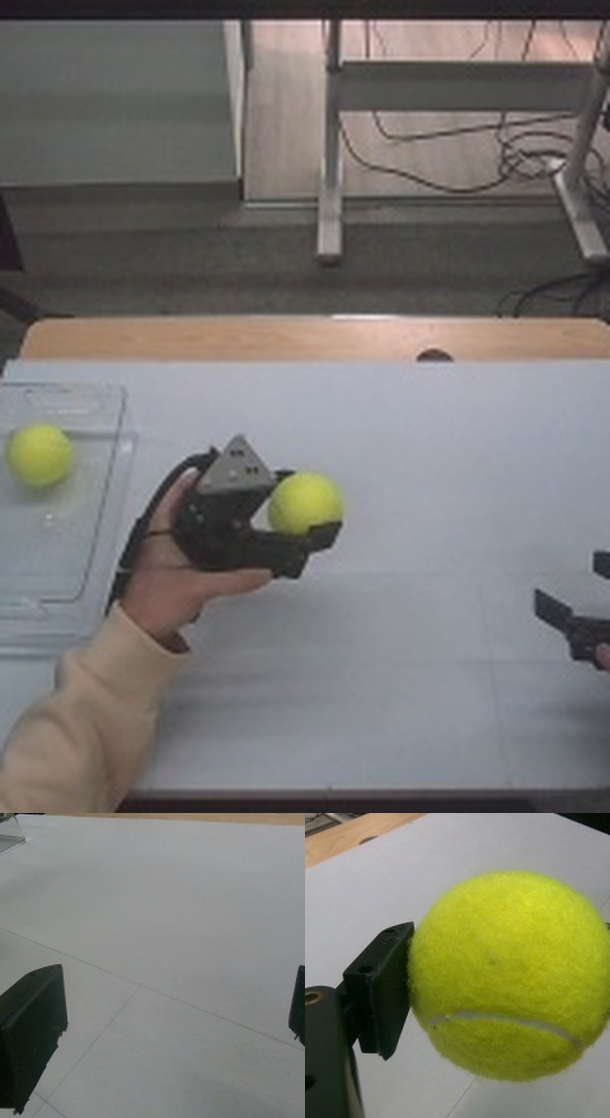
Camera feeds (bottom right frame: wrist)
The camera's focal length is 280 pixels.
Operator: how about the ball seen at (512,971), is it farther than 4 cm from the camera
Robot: yes
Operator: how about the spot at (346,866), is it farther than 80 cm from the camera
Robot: no
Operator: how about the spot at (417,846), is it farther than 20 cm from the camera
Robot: yes
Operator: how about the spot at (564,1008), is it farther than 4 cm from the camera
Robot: yes
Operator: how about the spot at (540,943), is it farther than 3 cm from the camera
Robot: yes
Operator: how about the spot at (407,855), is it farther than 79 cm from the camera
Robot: no
